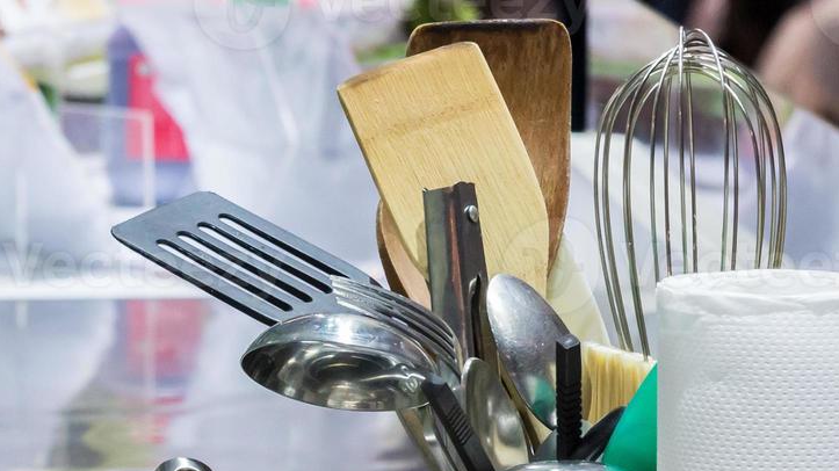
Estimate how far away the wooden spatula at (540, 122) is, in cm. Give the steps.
Endpoints: (410, 36), (557, 253)
Physical span ~ 9.5 cm
Span in pixels = sqrt((557 - 410)**2 + (253 - 36)**2) = 262 px
Focal length ~ 4700 px
Distance from the camera = focal length * physical span / span in pixels = 4700 * 9.5 / 262 = 170.4 cm
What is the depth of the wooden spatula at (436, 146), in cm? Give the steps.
Endpoints: (457, 43), (541, 293)
Physical span ~ 9.3 cm
Span in pixels = sqrt((541 - 457)**2 + (293 - 43)**2) = 264 px
Distance from the camera = focal length * physical span / span in pixels = 4700 * 9.3 / 264 = 165.6 cm
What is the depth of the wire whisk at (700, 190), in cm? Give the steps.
Endpoints: (635, 73), (649, 354)
Physical span ~ 10.5 cm
Span in pixels = sqrt((649 - 635)**2 + (354 - 73)**2) = 281 px
Distance from the camera = focal length * physical span / span in pixels = 4700 * 10.5 / 281 = 175.6 cm
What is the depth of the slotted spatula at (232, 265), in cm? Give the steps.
Endpoints: (113, 229), (383, 291)
Physical span ~ 9.4 cm
Span in pixels = sqrt((383 - 113)**2 + (291 - 229)**2) = 277 px
Distance from the camera = focal length * physical span / span in pixels = 4700 * 9.4 / 277 = 159.5 cm
